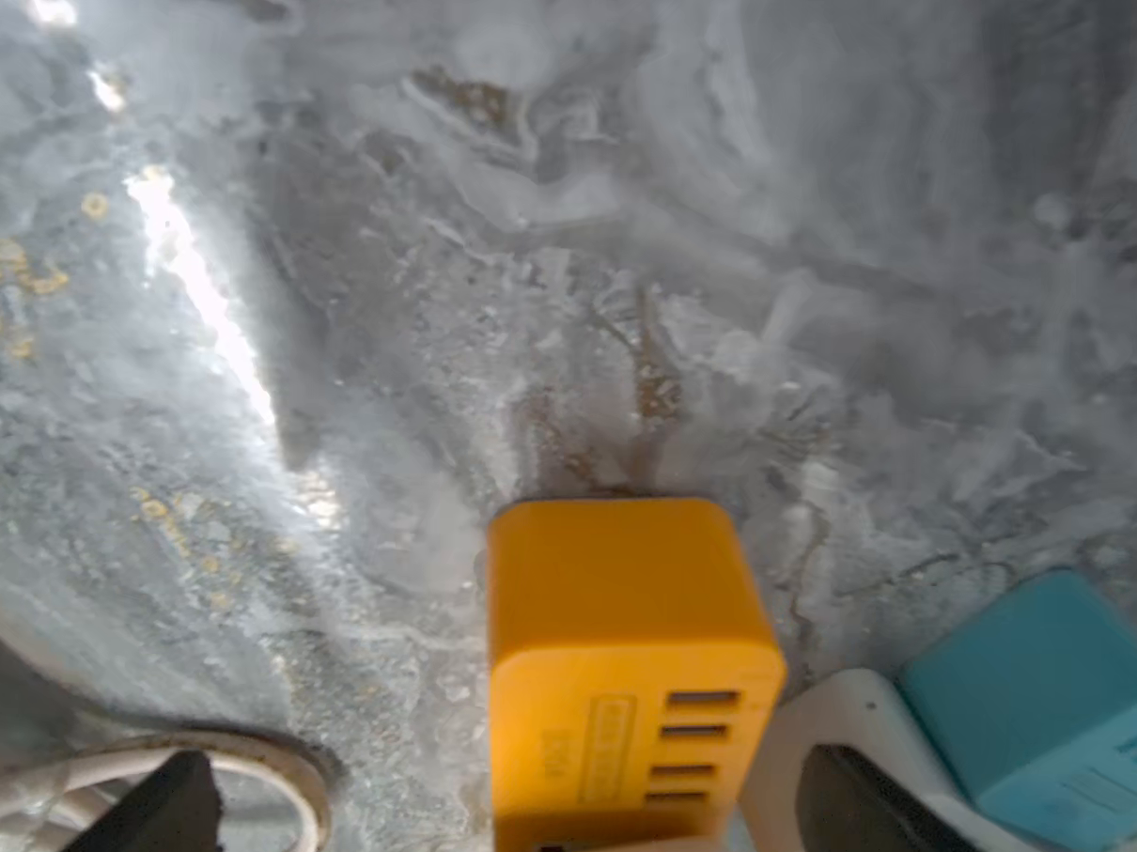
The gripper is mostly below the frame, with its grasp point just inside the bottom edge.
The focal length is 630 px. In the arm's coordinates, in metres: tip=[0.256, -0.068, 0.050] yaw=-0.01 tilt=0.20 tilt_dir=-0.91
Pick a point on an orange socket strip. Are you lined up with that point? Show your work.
Orange socket strip: at (639, 667)
Going straight down, the gripper lands at: (510, 729)
Offset right in the picture ≈ 0.021 m
Offset up in the picture ≈ 0.012 m
Picture right, in the arm's axes = (cos(yaw), sin(yaw)) = (cos(-0.01), sin(-0.01)) = (1.000, -0.010)
Picture up, in the arm's axes = (-sin(yaw), cos(yaw)) = (0.010, 1.000)
Move = offset right × picture right + offset up × picture up = 0.021 × (1.000, -0.010) + 0.012 × (0.010, 1.000) = (0.021, 0.012) m
Target = tip + move = (0.256, -0.068) + (0.021, 0.012) = (0.277, -0.056) m
Distance to move = √(0.021² + 0.012²) = 0.024 m
Lined up (within 0.02 m)? 0.024 ≥ 0.02, so no
